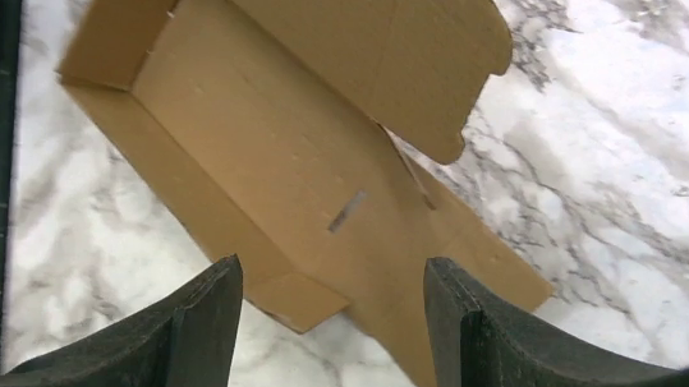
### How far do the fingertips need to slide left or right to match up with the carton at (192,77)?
9 centimeters left or so.

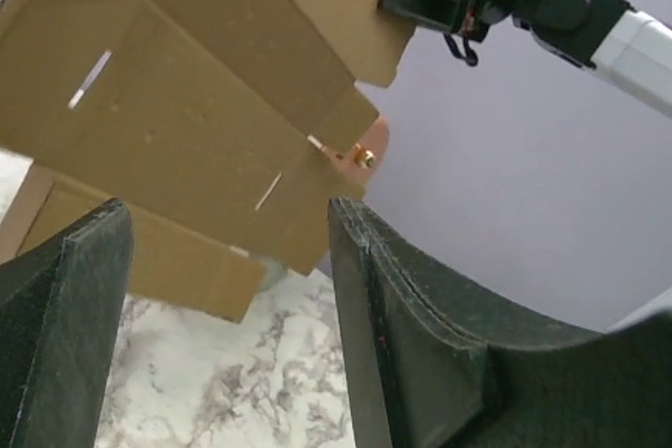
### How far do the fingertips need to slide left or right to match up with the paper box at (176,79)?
3 centimeters left or so.

